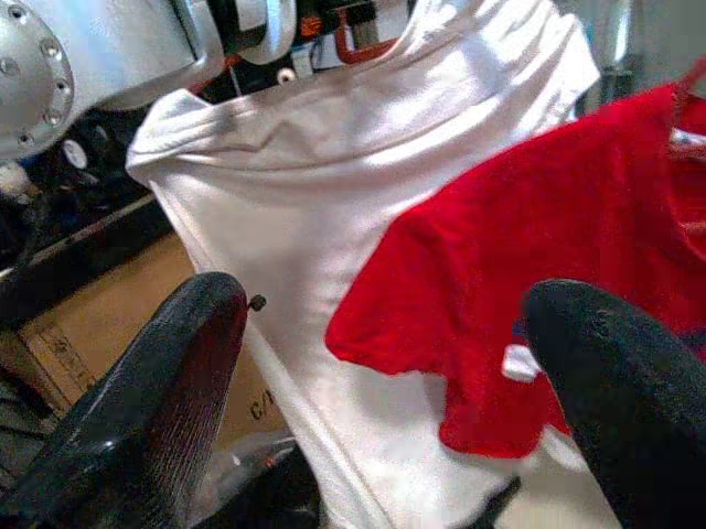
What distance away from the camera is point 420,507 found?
1.718 ft

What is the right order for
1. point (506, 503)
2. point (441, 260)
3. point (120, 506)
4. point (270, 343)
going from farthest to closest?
point (506, 503) → point (270, 343) → point (441, 260) → point (120, 506)

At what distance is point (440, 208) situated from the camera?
0.28 m

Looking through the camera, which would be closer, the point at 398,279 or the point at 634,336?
the point at 634,336

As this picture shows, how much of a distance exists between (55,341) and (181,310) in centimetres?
73.8

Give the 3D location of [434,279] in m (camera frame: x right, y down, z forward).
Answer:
(0.060, 0.016, 0.313)

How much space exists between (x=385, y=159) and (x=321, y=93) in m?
0.07

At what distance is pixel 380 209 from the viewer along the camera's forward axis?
0.38m

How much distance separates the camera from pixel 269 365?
1.358 feet

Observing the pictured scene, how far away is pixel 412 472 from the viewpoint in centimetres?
51.2

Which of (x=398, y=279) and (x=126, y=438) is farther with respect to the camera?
(x=398, y=279)

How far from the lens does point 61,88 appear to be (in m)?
0.18

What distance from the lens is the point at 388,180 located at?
36.4 cm

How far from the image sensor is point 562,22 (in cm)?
38.8

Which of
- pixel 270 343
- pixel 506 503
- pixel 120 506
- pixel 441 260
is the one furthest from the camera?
pixel 506 503

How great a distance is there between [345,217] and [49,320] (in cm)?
54.5

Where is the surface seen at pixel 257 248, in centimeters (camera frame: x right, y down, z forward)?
(-7.7, -0.7, 37.8)

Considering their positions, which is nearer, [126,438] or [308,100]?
[126,438]

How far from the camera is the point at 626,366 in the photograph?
0.224 feet

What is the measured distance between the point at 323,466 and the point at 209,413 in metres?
0.42

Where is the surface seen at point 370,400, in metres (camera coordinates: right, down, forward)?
(0.023, 0.154, 0.474)

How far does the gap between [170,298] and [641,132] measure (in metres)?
0.26

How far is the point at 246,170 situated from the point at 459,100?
178 mm
